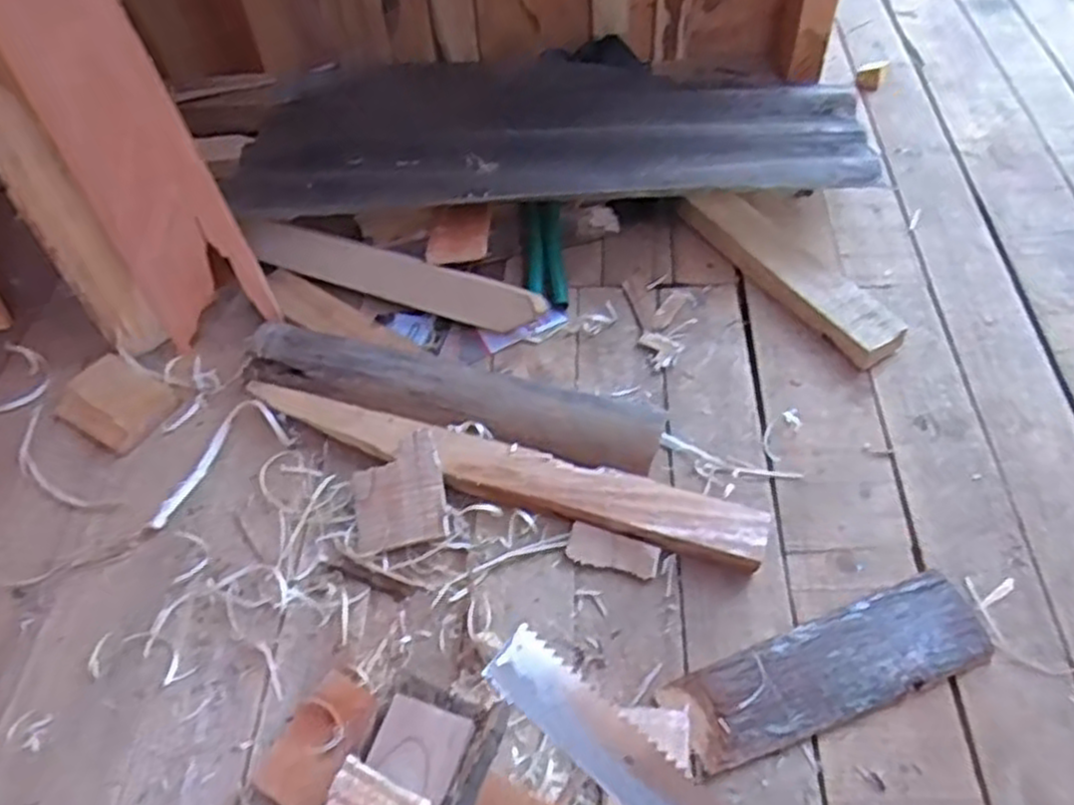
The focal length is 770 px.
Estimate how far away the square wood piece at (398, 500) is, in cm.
70.0
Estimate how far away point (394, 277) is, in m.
0.851
